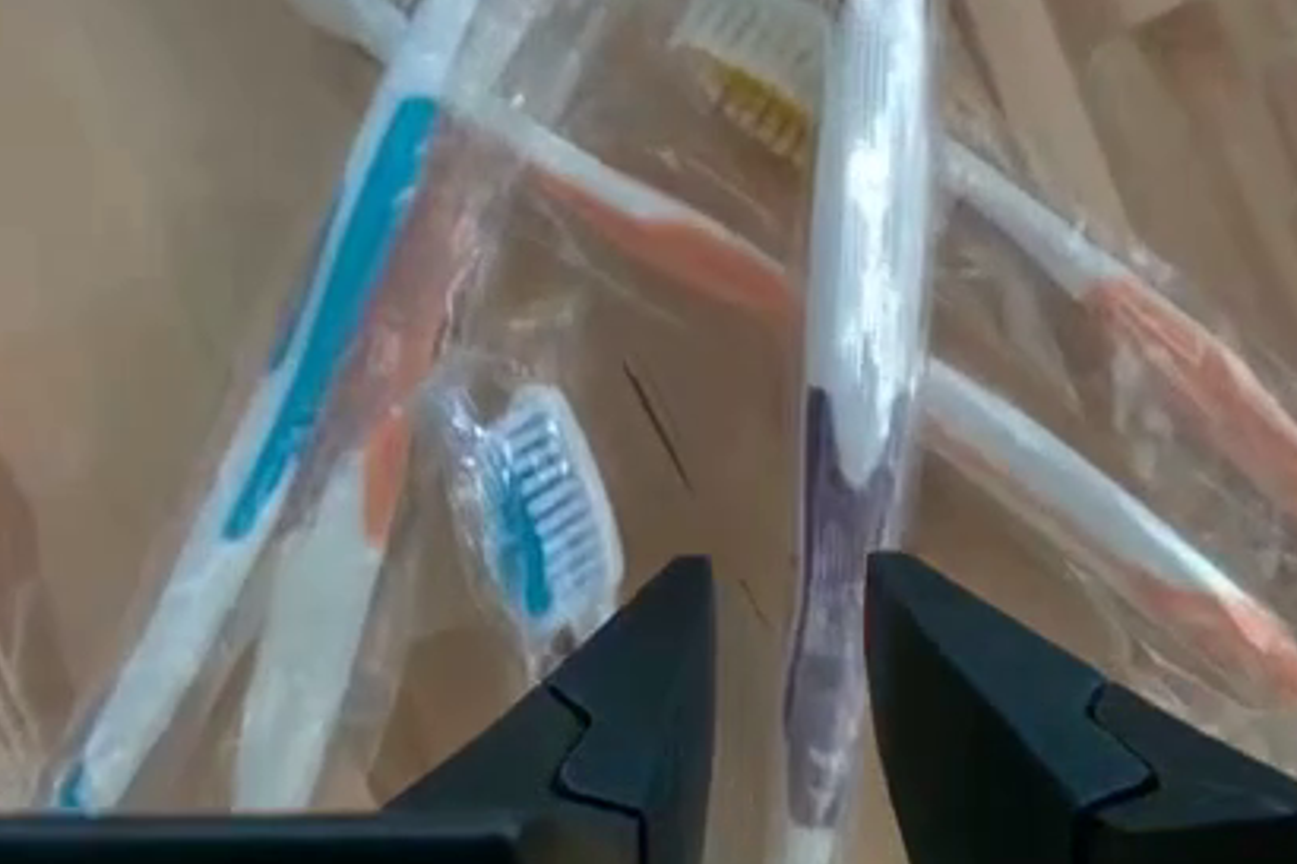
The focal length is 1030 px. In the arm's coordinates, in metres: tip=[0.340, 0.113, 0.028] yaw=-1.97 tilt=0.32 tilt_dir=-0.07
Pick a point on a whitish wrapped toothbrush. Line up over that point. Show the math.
Whitish wrapped toothbrush: pixel (862, 321)
Spot straight below the gripper: (807, 554)
Error right in the picture ≈ 0.006 m
Error up in the picture ≈ 0.029 m
Picture right, in the arm's axes = (cos(yaw), sin(yaw)) = (cos(-1.97), sin(-1.97)) = (-0.389, -0.921)
Picture up, in the arm's axes = (-sin(yaw), cos(yaw)) = (0.921, -0.389)
Move = error right * picture right + error up * picture up = 0.006 * (-0.389, -0.921) + 0.029 * (0.921, -0.389) = (0.024, -0.017) m
New position = tip + move = (0.340, 0.113) + (0.024, -0.017) = (0.364, 0.096) m
Length of the move = sqrt(0.024^2 + (-0.017)^2) = 0.029 m
Lined up already (within 0.02 m)? 0.029 >= 0.02, so no
